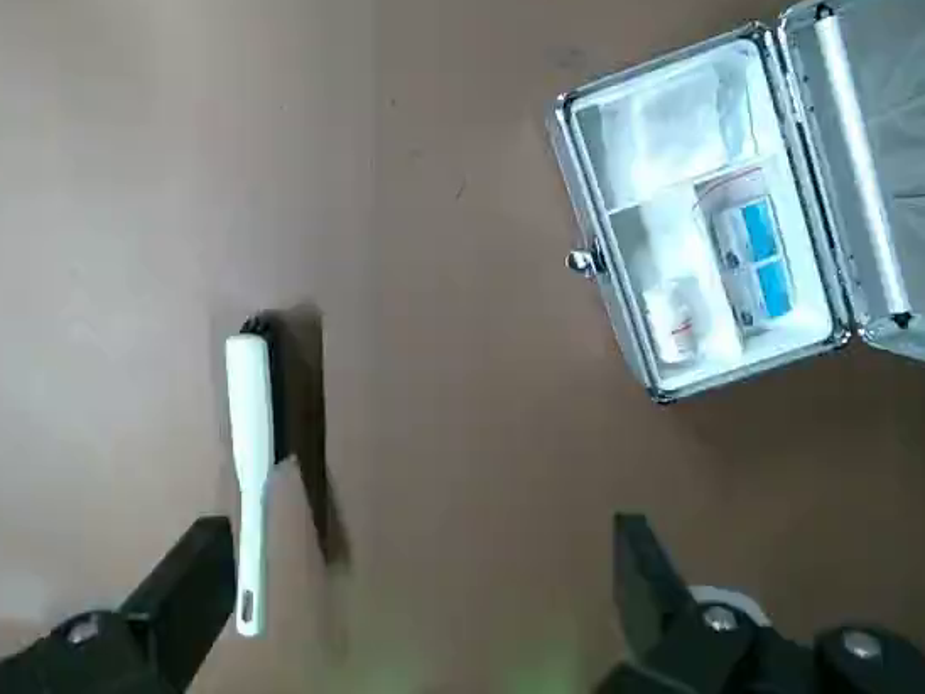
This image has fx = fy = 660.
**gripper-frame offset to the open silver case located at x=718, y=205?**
right 20.3 cm, up 8.0 cm, forward 36.1 cm

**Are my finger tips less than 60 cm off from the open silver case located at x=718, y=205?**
yes

